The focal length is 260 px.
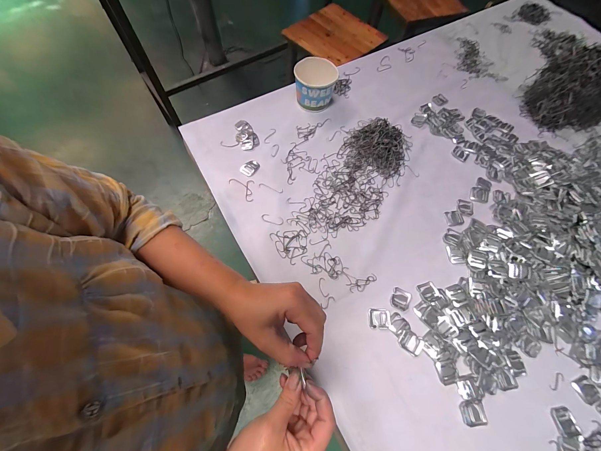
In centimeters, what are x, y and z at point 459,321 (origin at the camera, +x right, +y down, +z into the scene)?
(26.2, 15.8, 42.7)

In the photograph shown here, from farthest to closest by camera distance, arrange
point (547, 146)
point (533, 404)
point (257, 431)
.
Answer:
point (547, 146), point (533, 404), point (257, 431)

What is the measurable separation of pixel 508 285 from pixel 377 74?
56.5 cm

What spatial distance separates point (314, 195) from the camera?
0.518 meters

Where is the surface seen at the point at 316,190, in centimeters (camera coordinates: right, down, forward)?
(3.2, -7.0, 52.1)

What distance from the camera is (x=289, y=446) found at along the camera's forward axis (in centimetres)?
23.8

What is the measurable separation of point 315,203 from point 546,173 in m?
0.480

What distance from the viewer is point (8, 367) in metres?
0.147

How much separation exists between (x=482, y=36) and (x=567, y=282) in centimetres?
69.9

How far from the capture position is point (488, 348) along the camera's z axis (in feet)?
1.329

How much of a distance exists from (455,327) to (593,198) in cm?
39.3

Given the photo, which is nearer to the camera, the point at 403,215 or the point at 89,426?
the point at 89,426

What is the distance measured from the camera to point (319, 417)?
0.819 ft

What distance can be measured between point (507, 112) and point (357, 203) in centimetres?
46.1

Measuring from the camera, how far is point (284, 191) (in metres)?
0.517

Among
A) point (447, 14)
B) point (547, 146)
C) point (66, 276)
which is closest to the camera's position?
point (66, 276)

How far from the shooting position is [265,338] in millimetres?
261

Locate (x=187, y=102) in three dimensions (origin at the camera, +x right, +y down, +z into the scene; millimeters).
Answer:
(-707, -769, 1618)

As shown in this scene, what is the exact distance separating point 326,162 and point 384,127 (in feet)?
0.456

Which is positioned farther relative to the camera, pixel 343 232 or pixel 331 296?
pixel 343 232

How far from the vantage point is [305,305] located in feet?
0.882

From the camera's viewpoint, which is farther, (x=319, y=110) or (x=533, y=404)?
(x=319, y=110)

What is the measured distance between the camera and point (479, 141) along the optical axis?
0.581 meters
